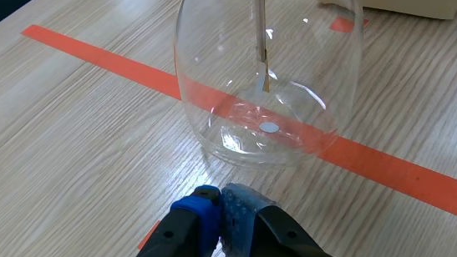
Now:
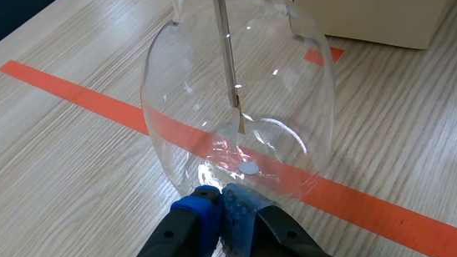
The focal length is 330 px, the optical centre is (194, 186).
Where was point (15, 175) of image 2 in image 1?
[39, 130]
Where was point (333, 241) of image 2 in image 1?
[350, 194]
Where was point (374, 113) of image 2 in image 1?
[395, 79]
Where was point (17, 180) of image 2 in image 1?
[41, 135]
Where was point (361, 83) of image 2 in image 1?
[383, 51]
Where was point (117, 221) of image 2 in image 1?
[139, 173]
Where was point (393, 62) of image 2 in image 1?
[418, 31]
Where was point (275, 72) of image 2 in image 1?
[306, 20]
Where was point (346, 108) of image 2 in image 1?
[367, 75]
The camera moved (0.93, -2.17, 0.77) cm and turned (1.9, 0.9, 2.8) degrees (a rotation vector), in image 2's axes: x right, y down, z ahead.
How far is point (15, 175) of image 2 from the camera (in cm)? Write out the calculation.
In image 1: (39, 130)
Lens distortion: small
Without the rotation = (39, 130) rotated by (-1.9, -0.9, -2.8) degrees = (31, 149)
Disparity in y = 149 - 175 = -26 px
Pixels from centre = 149 - 186 = -37 px
Depth = (focal length · move down - pixels from centre · move ahead) / disparity = (330 · (-2.17) - (-37) · 0.77) / (-26) = (-716.1 - (-28.49)) / (-26) = -687.61 / (-26) = 26.4 cm
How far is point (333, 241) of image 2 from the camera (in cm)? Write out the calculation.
In image 1: (350, 194)
Lens distortion: small
Without the rotation = (350, 194) rotated by (-1.9, -0.9, -2.8) degrees = (344, 197)
Disparity in y = 197 - 241 = -44 px
Pixels from centre = 197 - 186 = 11 px
Depth = (focal length · move down - pixels from centre · move ahead) / disparity = (330 · (-2.17) - 11 · 0.77) / (-44) = (-716.1 - 8.47) / (-44) = -724.57 / (-44) = 16.5 cm
